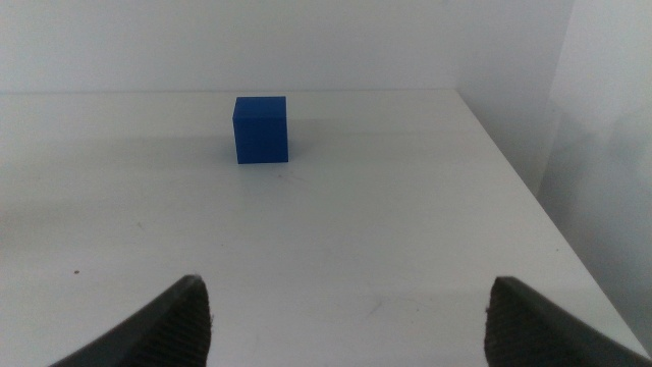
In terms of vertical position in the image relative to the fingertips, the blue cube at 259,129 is further up.
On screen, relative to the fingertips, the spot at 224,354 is lower.
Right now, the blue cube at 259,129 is 0.348 m from the gripper tips.
